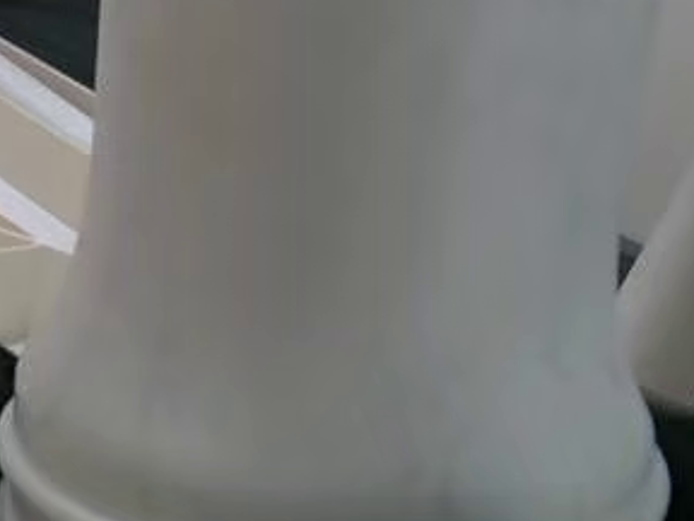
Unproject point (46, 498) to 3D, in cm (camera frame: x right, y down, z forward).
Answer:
(-1.9, 1.5, 6.0)

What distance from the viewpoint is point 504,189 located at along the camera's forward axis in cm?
6.0

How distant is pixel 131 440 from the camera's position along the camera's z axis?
0.193 feet

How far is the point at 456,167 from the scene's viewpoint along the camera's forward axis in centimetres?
5.8

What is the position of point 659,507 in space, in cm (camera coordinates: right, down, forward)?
(2.0, 1.6, 6.7)

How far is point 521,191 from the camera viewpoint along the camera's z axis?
0.197 ft

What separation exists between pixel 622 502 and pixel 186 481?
0.090 feet

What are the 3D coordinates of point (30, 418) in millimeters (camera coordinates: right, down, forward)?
(-21, 11, 63)

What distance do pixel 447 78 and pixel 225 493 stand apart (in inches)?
1.07

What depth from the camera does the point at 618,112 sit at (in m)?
0.065

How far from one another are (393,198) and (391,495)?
0.056 ft

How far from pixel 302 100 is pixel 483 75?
1.0 cm

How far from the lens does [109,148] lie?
61 millimetres

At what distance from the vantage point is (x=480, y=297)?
6.0 centimetres

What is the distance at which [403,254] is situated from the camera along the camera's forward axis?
0.058 metres

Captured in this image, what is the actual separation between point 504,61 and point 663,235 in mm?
320

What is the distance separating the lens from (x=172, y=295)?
0.191 ft
